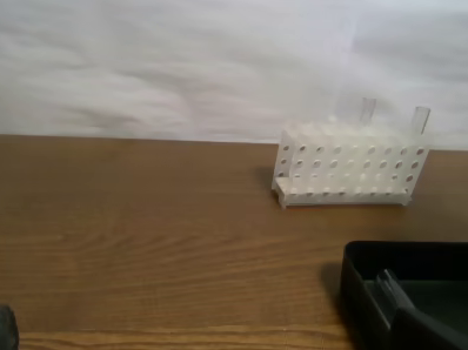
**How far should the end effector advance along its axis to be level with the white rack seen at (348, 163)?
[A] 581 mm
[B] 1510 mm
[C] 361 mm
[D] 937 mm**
[C]

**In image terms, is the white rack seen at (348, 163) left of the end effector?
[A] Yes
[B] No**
[B]

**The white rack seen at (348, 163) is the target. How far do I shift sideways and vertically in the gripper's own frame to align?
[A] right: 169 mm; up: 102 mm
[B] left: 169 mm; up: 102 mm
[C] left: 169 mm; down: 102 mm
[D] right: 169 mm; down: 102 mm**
[D]

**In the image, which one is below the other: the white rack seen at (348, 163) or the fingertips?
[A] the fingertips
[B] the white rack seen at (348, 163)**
[A]

